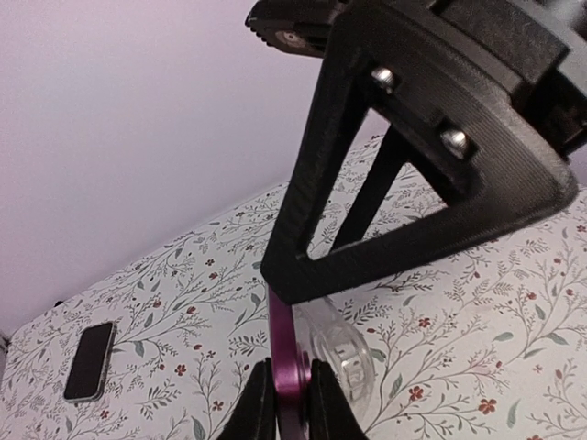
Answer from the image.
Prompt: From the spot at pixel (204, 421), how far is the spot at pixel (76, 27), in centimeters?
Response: roughly 64.9 centimetres

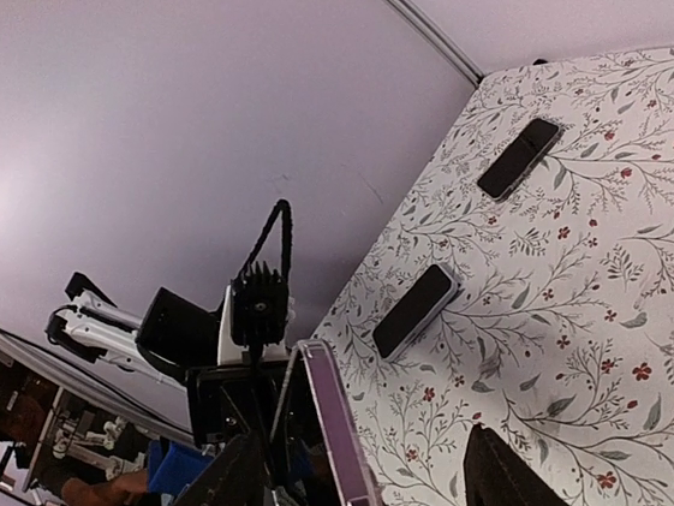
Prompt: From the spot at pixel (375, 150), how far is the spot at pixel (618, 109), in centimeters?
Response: roughly 48.8 centimetres

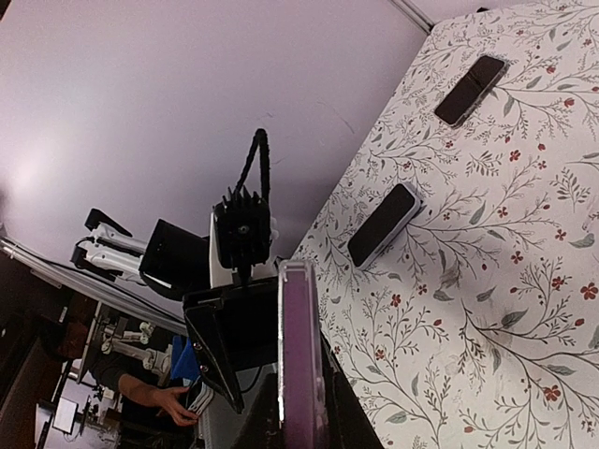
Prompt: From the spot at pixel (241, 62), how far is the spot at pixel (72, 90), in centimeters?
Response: roughly 39.2 centimetres

